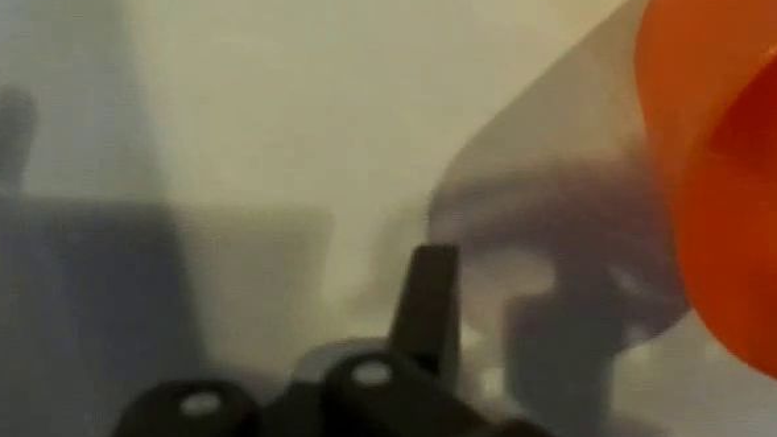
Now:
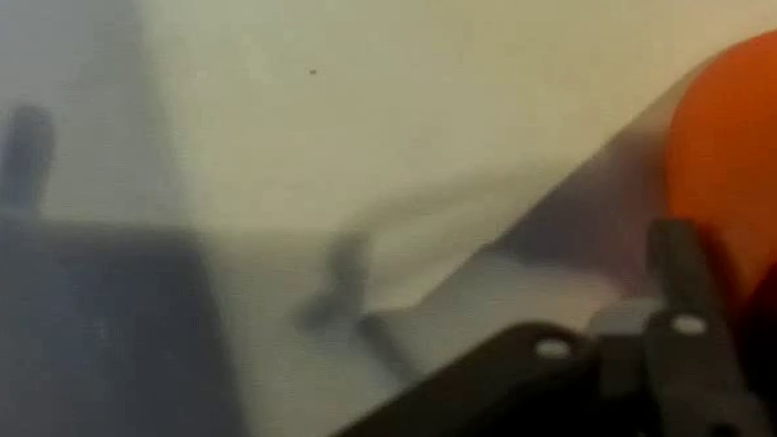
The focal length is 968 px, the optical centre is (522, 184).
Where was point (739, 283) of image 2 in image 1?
on the gripper
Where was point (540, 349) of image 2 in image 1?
on the gripper
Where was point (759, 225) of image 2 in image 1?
moved
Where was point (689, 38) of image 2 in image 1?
out of view
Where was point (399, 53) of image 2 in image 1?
out of view
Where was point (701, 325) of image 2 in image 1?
on the gripper
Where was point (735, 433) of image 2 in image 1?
on the gripper
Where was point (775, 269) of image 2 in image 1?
on the gripper
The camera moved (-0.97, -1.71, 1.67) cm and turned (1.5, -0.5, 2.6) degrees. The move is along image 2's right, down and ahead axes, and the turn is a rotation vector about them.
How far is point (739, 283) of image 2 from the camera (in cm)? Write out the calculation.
In image 1: it moves with the camera, so can't triangulate
Depth by eye: about 14.6 cm
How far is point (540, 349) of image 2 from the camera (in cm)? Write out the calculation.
In image 1: it moves with the camera, so can't triangulate
Depth by eye: about 11.9 cm
